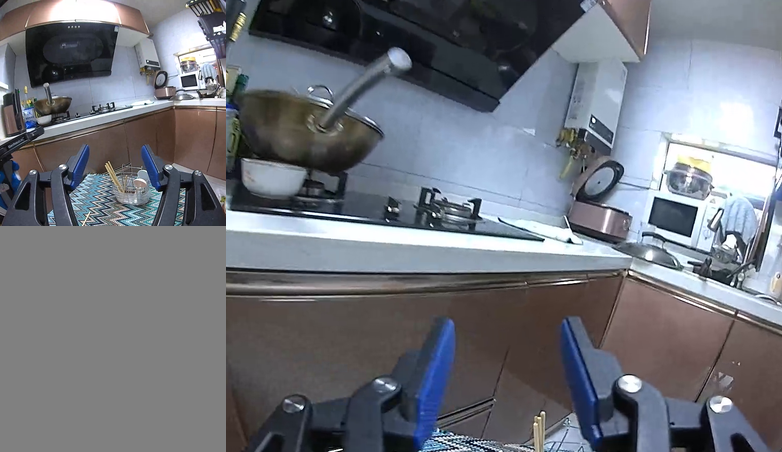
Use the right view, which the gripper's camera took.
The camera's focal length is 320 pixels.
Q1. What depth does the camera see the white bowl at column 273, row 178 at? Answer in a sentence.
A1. The camera's distance to the white bowl at column 273, row 178 comes out to 35.7 centimeters.

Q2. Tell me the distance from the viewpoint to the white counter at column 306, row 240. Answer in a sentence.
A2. The white counter at column 306, row 240 has a depth from the camera of 31.6 centimeters.

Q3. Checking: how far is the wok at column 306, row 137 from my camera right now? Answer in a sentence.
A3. Relative to the camera, the wok at column 306, row 137 sits at a depth of 42.3 centimeters.

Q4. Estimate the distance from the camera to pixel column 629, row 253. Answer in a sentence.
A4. Looking through the camera, pixel column 629, row 253 is about 112.7 centimeters away.

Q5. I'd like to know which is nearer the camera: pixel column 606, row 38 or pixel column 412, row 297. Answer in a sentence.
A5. When pixel column 606, row 38 and pixel column 412, row 297 are compared by distance to the camera, the closer is pixel column 412, row 297.

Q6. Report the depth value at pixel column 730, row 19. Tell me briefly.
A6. Pixel column 730, row 19 is at a depth of 109.0 centimeters.

